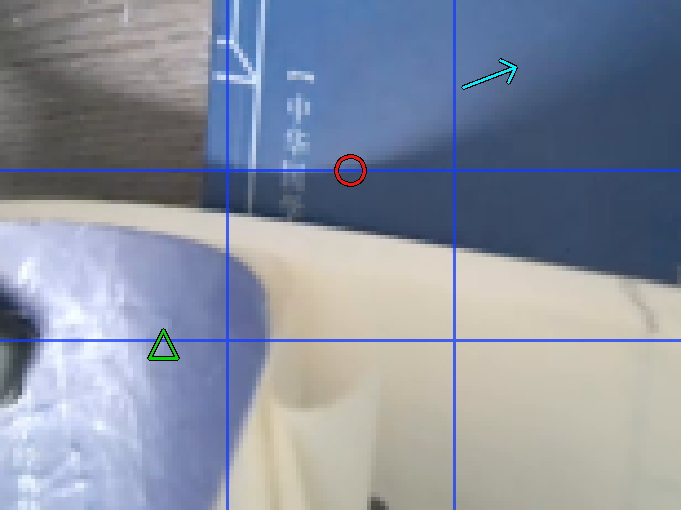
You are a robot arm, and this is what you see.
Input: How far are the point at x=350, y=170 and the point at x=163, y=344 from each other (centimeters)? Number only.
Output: 3.9
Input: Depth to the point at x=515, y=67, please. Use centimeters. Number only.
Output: 9.5
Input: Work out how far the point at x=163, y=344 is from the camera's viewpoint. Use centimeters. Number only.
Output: 11.5
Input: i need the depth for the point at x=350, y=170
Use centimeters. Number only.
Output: 11.1
